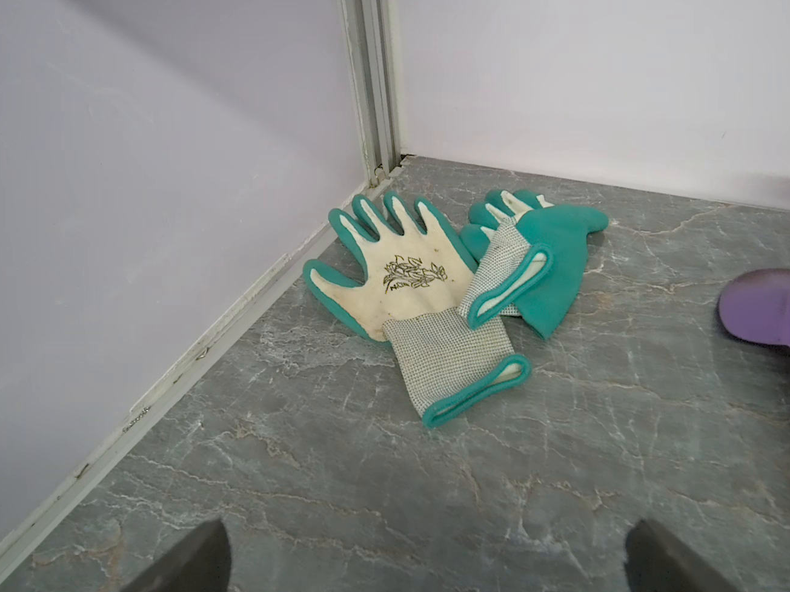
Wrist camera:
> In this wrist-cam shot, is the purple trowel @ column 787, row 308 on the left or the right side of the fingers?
Right, judging by the image.
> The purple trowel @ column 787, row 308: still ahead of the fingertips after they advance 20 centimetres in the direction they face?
No
